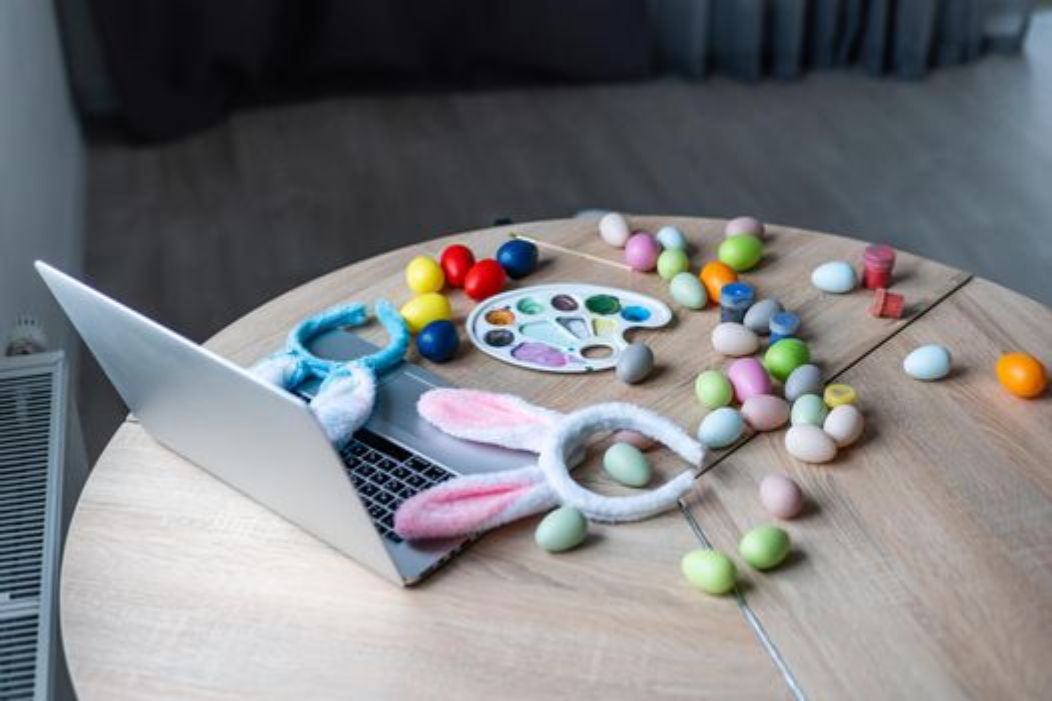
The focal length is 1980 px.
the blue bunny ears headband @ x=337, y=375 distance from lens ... 1.77 meters
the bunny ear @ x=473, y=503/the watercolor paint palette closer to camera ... the bunny ear
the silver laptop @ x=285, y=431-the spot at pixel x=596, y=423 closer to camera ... the silver laptop @ x=285, y=431
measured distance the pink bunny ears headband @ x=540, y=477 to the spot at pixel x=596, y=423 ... 0.08 meters
